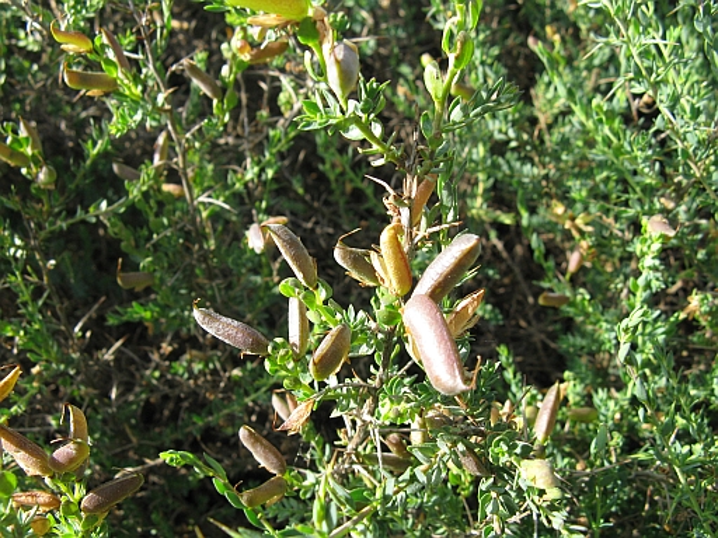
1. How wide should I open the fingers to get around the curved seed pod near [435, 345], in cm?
0.7 cm
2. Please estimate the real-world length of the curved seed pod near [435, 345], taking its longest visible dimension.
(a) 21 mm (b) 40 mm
(a) 21 mm
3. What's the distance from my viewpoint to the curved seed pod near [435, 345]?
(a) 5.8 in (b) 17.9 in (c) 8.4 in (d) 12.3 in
(c) 8.4 in
